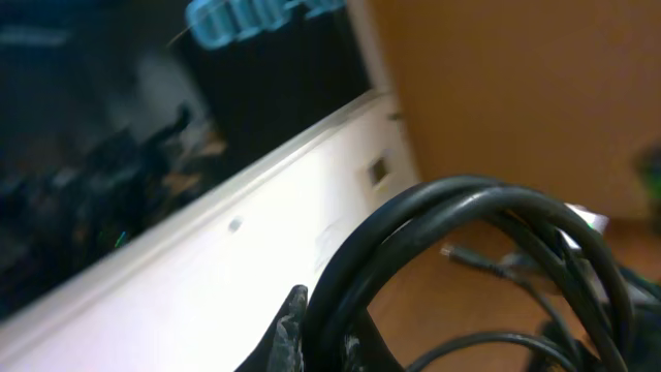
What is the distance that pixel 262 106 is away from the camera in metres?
0.716

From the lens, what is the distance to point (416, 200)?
8.6 centimetres

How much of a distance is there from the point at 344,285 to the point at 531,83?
0.811 m

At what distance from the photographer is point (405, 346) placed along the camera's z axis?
0.637 meters

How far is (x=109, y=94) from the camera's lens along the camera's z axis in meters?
0.528

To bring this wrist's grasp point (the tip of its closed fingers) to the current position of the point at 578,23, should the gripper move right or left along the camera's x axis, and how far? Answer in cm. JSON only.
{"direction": "right", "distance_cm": 46.7}

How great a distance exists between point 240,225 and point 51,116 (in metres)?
0.320

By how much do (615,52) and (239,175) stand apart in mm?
743

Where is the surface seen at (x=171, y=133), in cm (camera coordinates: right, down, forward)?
(-28.2, -9.3, 59.0)

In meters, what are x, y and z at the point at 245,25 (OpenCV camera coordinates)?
(-0.177, -0.332, 0.687)

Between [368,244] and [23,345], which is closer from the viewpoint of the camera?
[368,244]

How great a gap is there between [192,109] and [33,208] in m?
0.280

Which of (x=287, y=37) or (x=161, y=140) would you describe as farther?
(x=287, y=37)

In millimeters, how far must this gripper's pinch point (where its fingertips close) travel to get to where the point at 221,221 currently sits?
515

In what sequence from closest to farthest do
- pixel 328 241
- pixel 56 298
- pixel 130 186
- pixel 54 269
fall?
pixel 56 298, pixel 54 269, pixel 130 186, pixel 328 241

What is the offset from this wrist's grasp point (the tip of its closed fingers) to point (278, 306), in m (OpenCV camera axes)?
(-0.103, 0.202, 0.562)

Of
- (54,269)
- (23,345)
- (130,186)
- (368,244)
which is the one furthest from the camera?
(130,186)

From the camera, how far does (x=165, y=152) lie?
1.914 feet

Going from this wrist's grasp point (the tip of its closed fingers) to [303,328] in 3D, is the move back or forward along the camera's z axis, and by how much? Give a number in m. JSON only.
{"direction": "back", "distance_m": 0.025}

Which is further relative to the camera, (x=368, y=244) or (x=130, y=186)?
(x=130, y=186)

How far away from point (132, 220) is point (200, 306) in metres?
0.180

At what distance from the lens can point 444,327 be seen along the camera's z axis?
2.111 feet

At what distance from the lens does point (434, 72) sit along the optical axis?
33.01 inches

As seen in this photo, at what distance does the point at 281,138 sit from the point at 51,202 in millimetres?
419

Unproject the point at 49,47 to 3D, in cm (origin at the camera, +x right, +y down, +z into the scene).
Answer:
(-40.7, -20.1, 47.8)

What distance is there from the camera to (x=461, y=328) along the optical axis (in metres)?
0.628

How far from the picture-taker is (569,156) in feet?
2.427
